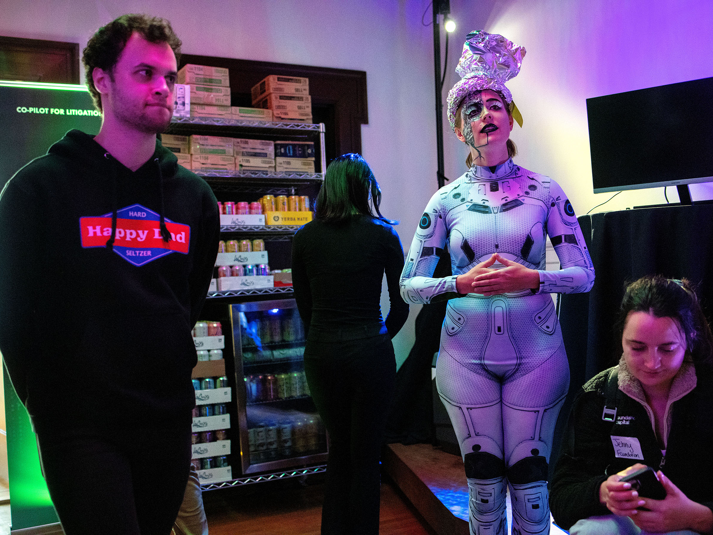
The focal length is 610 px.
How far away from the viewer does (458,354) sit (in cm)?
189

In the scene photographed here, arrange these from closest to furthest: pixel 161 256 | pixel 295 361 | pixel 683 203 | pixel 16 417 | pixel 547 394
pixel 161 256 → pixel 547 394 → pixel 683 203 → pixel 16 417 → pixel 295 361

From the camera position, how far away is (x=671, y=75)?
2.64 m

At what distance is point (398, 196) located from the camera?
14.9ft

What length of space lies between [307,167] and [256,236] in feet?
2.01

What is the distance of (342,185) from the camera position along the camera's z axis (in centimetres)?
234

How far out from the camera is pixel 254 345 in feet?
12.2

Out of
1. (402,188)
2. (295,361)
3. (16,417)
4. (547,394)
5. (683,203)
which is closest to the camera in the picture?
(547,394)

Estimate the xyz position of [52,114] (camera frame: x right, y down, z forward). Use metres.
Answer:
(-1.57, -0.79, 3.18)

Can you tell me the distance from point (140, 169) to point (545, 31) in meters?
2.82

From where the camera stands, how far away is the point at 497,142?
197cm

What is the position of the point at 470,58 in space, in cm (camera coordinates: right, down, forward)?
(39, -72, 209)

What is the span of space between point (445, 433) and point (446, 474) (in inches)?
16.1

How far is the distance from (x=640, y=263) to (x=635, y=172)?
0.45 meters

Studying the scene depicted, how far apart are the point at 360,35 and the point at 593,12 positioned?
1831mm

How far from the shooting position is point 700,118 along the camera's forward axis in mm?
2195

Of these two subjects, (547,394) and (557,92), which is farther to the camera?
(557,92)

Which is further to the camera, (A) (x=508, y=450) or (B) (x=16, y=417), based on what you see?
(B) (x=16, y=417)

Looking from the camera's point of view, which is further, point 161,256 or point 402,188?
point 402,188

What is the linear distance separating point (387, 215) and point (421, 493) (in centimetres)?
206

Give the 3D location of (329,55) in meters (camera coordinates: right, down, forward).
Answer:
(-0.19, -1.51, 4.37)

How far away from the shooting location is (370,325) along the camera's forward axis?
2.32 m

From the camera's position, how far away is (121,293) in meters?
1.37
